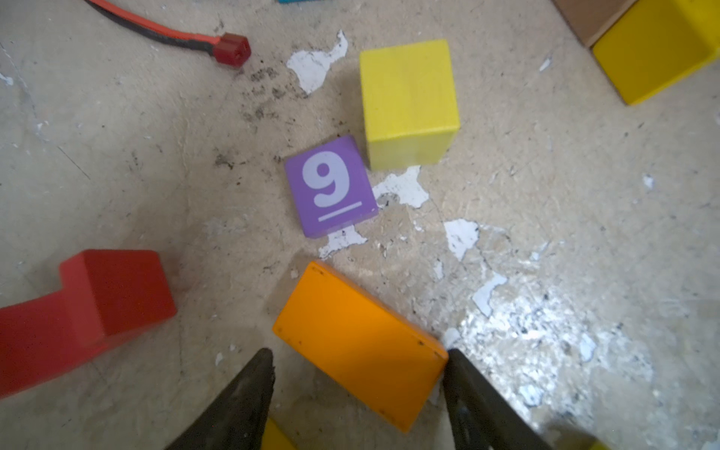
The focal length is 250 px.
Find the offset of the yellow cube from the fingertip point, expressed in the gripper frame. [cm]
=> 1.7 centimeters to the right, 8.4 centimeters up, 2.6 centimeters forward
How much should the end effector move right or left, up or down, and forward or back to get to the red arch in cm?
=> 8.9 centimeters to the left, 2.7 centimeters up, 0.2 centimeters forward
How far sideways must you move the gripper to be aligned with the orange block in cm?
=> 0.1 centimeters to the right
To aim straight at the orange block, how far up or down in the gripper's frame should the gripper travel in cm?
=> 1.3 centimeters up
